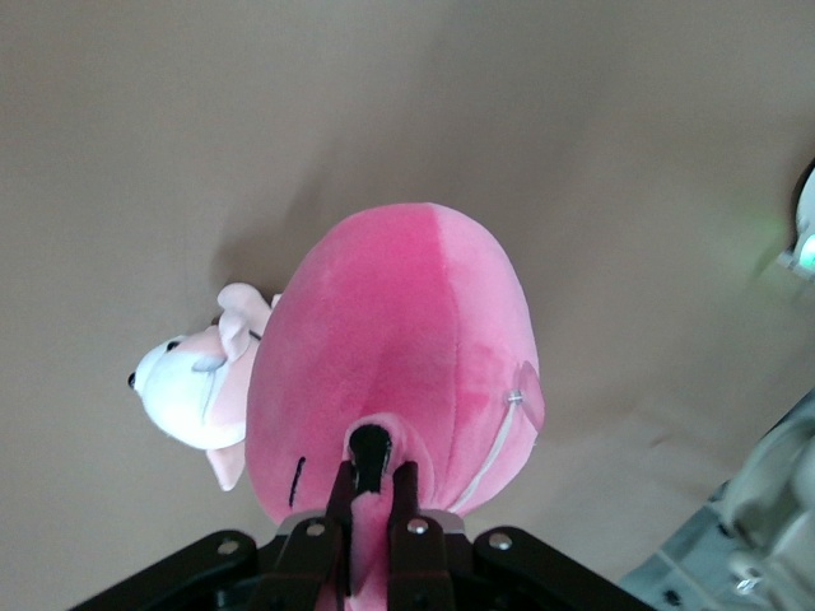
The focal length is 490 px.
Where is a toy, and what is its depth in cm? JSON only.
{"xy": [191, 381], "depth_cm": 38.5}
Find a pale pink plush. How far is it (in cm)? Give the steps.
Location: (400, 330)
Edge pixels: (266, 511), (510, 265)
Span in pixels = sqrt((510 - 266)^2 + (511 - 265)^2) = 346 px
Actual span ≈ 15.7 cm
Depth = focal length * actual span / span in pixels = 490 * 15.7 / 346 = 22.2 cm
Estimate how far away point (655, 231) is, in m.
0.541
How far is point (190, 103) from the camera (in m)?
0.437
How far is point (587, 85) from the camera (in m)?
0.463
